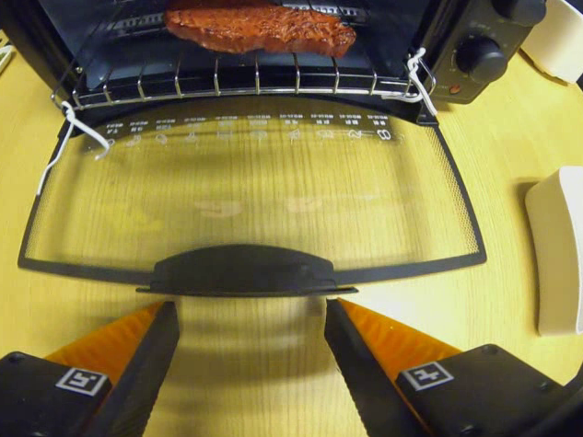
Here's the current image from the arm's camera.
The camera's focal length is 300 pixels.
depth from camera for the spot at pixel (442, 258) 19cm.
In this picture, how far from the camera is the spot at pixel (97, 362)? 8cm.
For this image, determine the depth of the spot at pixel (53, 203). 18cm.
